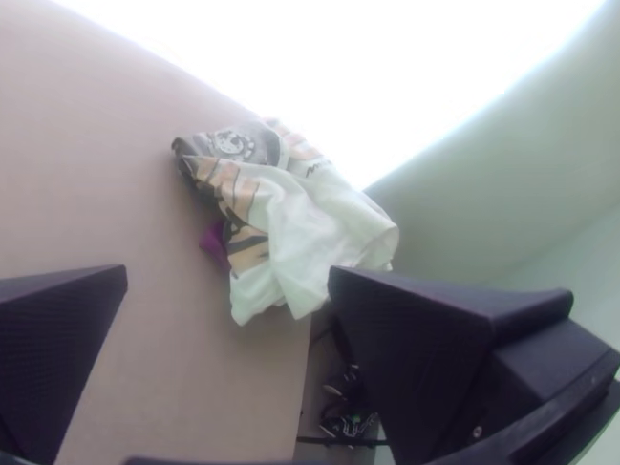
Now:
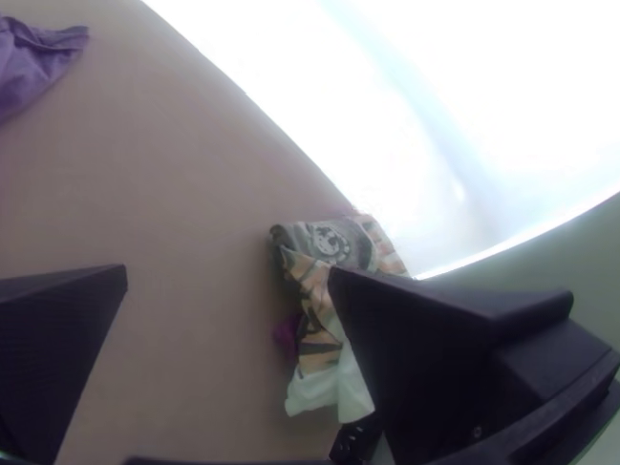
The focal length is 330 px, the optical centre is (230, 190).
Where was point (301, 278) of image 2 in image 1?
[208, 178]
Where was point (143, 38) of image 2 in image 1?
[27, 15]
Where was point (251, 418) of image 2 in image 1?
[201, 336]
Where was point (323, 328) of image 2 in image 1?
[245, 224]
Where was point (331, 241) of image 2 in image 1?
[234, 141]
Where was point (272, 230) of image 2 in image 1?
[174, 145]
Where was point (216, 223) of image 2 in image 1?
[116, 151]
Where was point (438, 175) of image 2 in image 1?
[347, 74]
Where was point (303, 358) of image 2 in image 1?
[232, 258]
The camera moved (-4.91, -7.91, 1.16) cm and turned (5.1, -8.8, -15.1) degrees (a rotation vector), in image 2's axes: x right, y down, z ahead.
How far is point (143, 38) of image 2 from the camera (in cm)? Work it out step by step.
Same point in image 1: (27, 15)
Lens distortion: too large to triangulate
Depth ≈ 45.5 cm
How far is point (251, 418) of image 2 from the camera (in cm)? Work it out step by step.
Same point in image 1: (201, 336)
Lens distortion: too large to triangulate
Depth ≈ 30.2 cm
